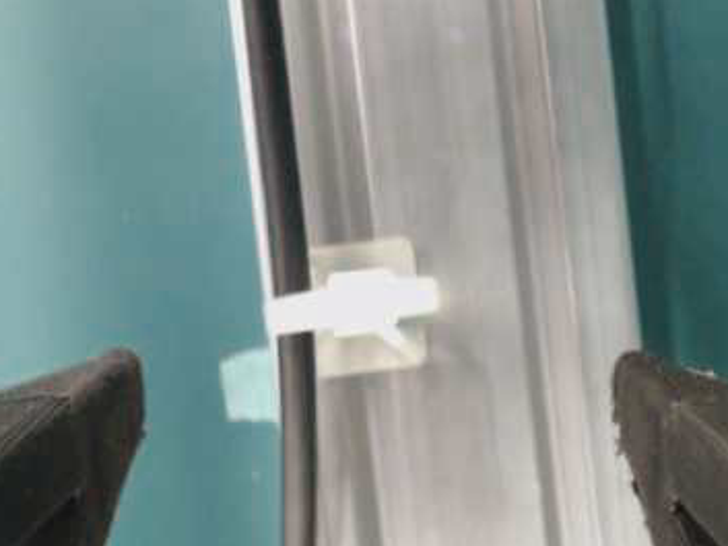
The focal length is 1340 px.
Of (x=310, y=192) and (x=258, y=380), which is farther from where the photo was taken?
(x=258, y=380)

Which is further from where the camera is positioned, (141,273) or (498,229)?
(141,273)

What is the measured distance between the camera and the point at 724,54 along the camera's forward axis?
0.780 ft

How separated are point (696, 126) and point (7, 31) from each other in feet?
0.404

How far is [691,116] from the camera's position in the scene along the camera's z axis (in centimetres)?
23.8

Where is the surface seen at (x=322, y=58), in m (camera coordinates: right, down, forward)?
(-0.007, -0.034, 0.217)

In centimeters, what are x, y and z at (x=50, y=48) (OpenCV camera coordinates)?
(-5.5, -4.0, 24.1)

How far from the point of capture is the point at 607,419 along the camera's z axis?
0.212 metres

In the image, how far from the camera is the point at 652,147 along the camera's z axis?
23.8 cm

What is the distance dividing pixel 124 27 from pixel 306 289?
0.074m

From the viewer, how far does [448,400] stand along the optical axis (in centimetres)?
21.4

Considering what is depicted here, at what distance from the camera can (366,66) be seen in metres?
0.218

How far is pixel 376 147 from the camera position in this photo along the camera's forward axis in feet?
0.713

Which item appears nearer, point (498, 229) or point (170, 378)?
point (498, 229)

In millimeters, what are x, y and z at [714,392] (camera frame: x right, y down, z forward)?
(34, 12, 128)

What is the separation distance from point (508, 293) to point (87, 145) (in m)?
0.081

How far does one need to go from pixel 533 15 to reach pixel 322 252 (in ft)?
0.166

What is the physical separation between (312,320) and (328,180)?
37mm

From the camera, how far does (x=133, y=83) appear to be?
0.241 m

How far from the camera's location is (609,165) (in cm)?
21.2

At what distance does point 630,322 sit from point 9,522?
124 millimetres
